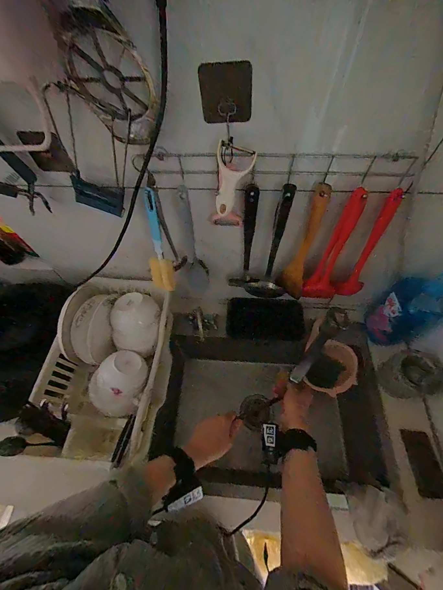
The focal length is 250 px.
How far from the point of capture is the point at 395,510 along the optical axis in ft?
1.789

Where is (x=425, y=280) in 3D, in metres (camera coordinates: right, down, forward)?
(0.487, -0.035, 0.608)

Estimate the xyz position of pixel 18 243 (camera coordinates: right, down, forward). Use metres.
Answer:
(-0.525, -0.134, 0.659)

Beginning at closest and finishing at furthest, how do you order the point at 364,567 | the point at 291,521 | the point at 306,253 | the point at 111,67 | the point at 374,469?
the point at 111,67
the point at 291,521
the point at 306,253
the point at 374,469
the point at 364,567

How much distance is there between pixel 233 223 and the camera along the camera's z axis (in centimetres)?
50.7

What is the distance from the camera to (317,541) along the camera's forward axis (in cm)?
36.4

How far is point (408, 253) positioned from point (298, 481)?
1.871 ft

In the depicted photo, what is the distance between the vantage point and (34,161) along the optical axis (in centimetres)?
41.6

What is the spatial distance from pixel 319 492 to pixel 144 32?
66.2 centimetres

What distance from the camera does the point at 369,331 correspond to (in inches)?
27.84

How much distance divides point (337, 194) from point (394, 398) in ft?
1.778

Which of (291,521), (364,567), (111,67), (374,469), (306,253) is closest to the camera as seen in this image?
(111,67)

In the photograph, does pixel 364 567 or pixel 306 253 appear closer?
pixel 306 253

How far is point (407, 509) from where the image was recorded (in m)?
0.538

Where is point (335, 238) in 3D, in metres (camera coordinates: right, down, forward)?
(0.219, -0.110, 0.492)

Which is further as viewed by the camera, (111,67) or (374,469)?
(374,469)

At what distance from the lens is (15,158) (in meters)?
0.407

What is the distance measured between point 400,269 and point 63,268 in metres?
0.928

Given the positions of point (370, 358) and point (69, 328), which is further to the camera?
point (370, 358)

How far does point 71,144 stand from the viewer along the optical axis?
389 mm

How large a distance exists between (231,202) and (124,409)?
0.495 metres

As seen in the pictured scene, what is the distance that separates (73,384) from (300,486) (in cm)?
56.8

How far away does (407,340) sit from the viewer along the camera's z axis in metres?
0.641
